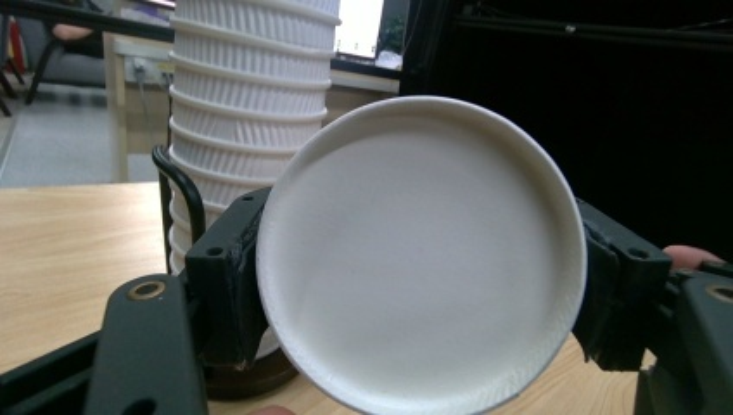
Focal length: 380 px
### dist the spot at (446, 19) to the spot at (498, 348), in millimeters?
1465 mm.

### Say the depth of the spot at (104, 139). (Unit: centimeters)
235.4 cm.

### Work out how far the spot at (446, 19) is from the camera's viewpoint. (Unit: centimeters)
133.9 cm.

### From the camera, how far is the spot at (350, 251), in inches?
3.3 in.

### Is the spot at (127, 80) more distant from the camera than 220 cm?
No.

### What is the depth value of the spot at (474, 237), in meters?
0.084 m.

